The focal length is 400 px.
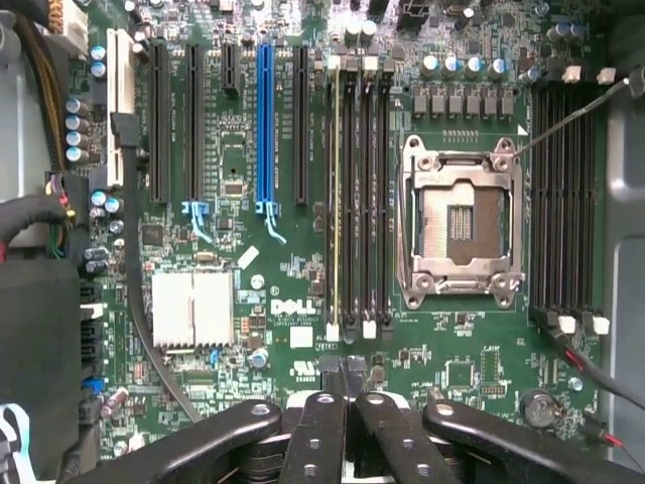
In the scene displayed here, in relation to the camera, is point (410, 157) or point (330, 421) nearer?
point (330, 421)

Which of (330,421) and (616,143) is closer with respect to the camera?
(330,421)

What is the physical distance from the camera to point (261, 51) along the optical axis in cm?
22.3

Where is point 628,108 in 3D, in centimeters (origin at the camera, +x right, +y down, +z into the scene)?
(18.0, -8.1, 23.0)

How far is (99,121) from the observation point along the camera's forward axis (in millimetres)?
229

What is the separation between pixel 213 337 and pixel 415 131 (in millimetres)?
169

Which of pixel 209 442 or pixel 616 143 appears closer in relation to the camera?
pixel 209 442

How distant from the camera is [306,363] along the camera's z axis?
0.237 meters

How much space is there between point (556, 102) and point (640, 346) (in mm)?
148

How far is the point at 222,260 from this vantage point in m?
0.230

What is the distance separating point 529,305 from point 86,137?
281 millimetres

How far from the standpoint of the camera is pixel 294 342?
23.6 centimetres

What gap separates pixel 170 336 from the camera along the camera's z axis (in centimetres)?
22.5

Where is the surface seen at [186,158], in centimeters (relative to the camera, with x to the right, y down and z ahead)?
(-7.7, -5.1, 22.7)

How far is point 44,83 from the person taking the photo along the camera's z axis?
212 mm

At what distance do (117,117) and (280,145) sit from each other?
0.289ft

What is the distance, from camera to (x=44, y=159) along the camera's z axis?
0.220m

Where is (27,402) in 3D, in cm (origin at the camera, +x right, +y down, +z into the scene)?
(-12.6, 6.7, 16.9)

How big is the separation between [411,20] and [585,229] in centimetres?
16.2

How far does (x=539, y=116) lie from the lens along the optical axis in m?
0.234

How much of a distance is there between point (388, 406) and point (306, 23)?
0.217m
